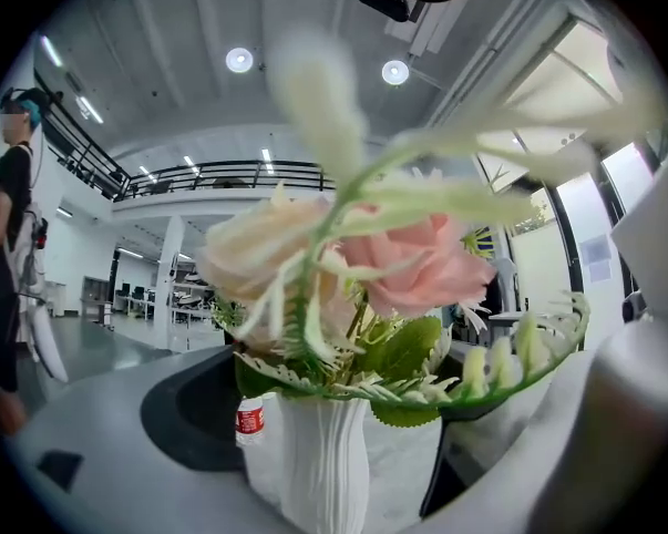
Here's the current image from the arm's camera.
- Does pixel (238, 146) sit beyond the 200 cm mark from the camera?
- yes
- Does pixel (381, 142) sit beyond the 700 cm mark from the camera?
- no
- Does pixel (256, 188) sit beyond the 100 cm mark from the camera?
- yes
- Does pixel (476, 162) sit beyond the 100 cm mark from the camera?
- yes
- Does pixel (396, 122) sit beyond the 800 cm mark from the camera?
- no
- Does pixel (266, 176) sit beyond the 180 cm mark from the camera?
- yes
